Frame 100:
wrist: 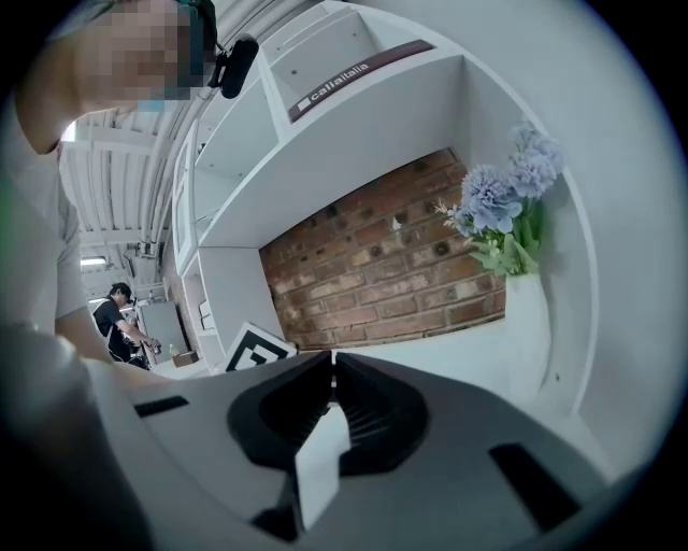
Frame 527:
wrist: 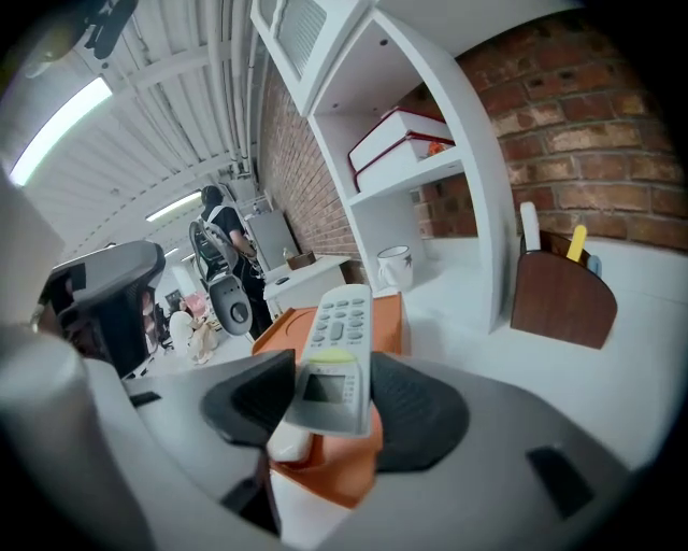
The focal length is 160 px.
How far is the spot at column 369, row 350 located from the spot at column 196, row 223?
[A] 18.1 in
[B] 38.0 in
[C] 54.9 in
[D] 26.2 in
C
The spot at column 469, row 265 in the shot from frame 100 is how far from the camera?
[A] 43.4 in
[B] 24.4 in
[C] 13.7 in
C
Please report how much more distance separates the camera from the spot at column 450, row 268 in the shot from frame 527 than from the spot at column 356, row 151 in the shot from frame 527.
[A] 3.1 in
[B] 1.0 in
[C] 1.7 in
A
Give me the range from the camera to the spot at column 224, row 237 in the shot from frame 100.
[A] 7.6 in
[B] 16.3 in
B
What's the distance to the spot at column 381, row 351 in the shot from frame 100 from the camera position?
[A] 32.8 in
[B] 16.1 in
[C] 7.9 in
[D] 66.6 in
B
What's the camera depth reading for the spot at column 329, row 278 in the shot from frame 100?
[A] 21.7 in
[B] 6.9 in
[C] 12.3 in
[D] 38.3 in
A
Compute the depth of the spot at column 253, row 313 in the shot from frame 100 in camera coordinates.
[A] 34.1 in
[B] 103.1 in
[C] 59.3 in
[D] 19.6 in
D
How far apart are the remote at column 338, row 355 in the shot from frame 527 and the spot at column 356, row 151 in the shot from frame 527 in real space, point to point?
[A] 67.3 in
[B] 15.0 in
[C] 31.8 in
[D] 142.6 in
B
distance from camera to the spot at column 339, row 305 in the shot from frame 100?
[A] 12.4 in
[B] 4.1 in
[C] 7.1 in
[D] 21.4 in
D
